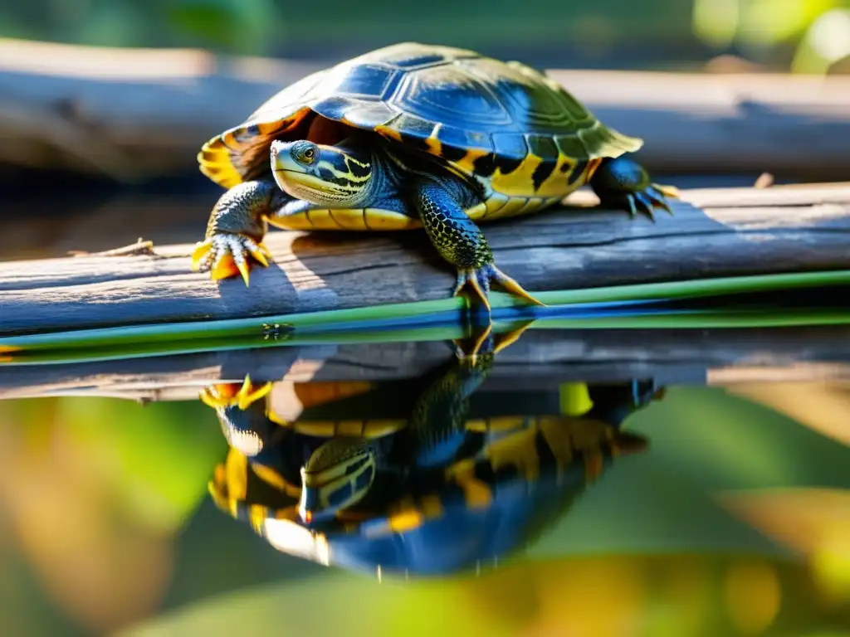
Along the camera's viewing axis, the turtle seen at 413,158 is 16.4 inches out.
